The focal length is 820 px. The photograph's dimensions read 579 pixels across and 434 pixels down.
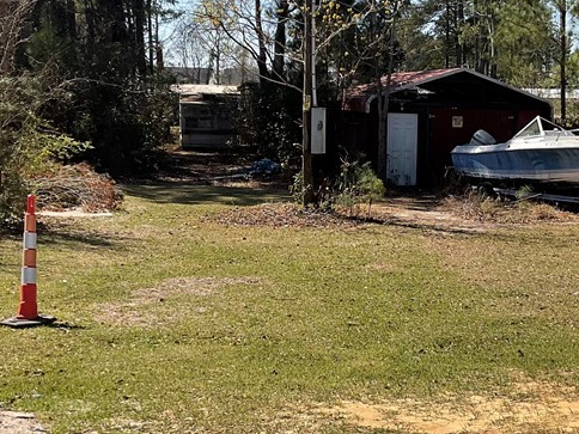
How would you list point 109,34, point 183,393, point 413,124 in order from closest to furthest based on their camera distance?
point 183,393, point 413,124, point 109,34

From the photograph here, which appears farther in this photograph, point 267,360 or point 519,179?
point 519,179

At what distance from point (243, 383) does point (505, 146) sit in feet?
44.6

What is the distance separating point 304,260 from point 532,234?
15.1 ft

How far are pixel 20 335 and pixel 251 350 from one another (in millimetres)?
1828

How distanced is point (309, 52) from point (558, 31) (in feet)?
35.5

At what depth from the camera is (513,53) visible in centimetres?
2505

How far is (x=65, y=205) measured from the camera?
627 inches

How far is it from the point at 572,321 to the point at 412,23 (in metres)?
31.2

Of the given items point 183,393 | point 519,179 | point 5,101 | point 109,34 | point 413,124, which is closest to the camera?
point 183,393

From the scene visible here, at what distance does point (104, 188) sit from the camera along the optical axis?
54.9 feet

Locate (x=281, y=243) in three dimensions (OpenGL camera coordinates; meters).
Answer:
(-0.09, -0.40, -12.35)

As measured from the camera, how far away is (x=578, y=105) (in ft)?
88.7

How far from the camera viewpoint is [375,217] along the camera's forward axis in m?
15.5

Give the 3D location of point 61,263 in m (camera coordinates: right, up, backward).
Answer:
(-2.63, -0.56, -10.08)

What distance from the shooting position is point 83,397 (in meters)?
5.28

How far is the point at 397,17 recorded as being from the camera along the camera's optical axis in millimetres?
24071

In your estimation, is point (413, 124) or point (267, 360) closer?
point (267, 360)

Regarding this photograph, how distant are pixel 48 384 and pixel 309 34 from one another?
11.4m

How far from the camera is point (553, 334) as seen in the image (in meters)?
6.93

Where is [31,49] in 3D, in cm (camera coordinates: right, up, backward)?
(-691, 454, -2386)

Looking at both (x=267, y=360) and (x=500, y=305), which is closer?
(x=267, y=360)

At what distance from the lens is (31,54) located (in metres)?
23.7
